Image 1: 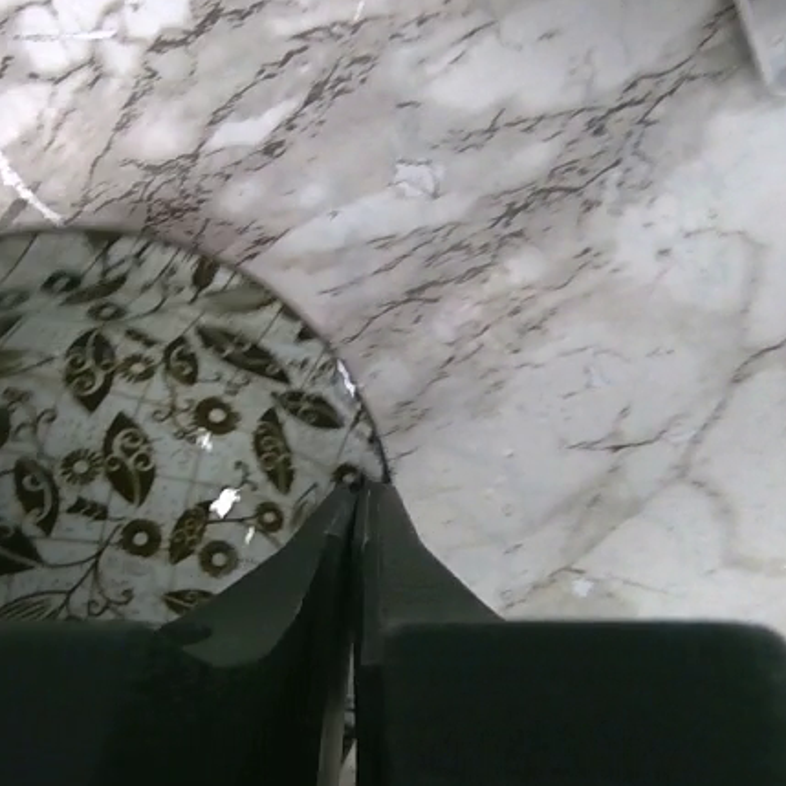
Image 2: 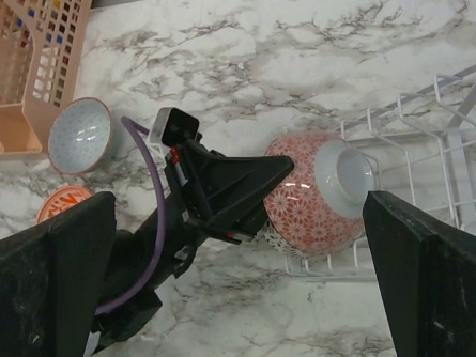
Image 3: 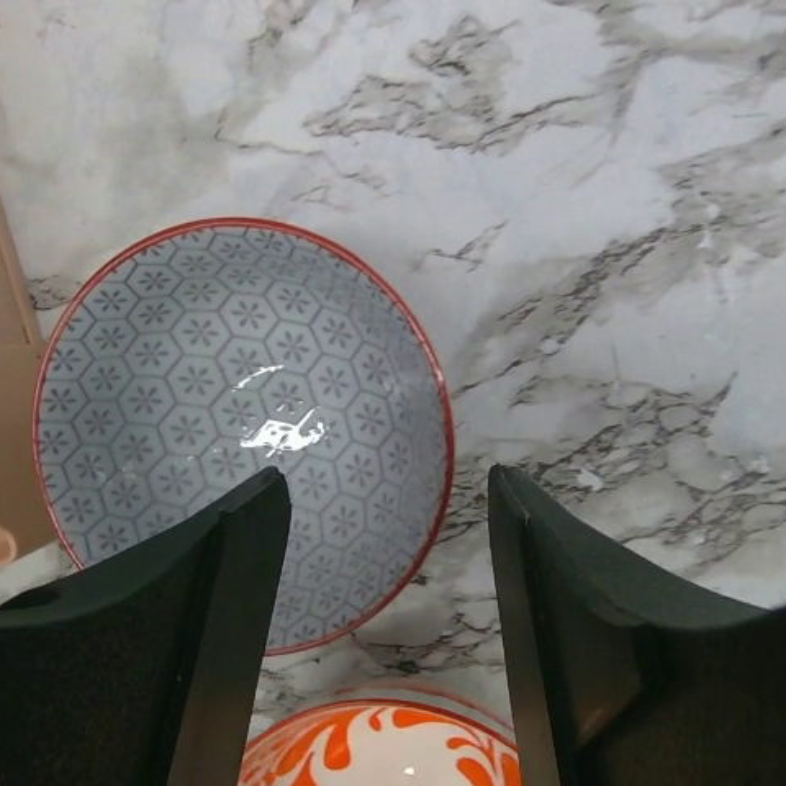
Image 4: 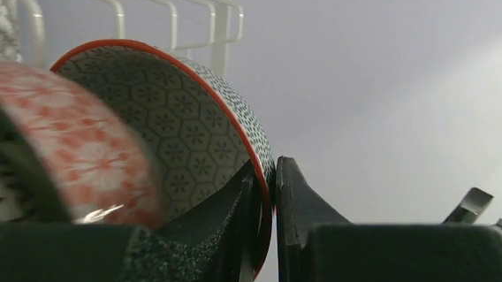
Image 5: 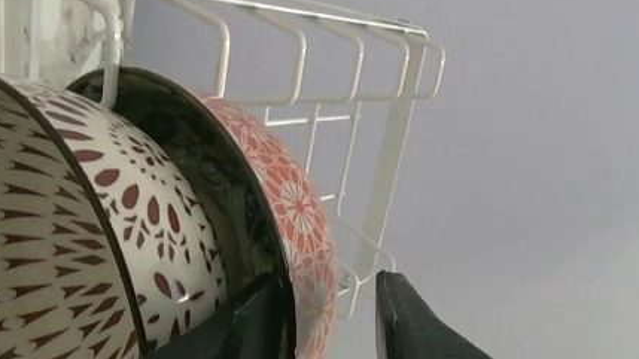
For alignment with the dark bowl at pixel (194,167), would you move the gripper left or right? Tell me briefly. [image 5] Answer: Hmm, left.
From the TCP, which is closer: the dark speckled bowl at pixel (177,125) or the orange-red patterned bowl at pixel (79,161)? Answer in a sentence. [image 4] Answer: Go with the dark speckled bowl.
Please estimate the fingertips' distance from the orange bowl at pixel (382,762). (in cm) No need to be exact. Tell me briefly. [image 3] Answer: Looks like 13 cm.
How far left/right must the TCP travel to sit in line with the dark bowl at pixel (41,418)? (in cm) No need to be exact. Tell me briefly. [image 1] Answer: 7 cm to the left.
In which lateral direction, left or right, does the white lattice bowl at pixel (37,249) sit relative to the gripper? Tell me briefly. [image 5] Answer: Should be left.
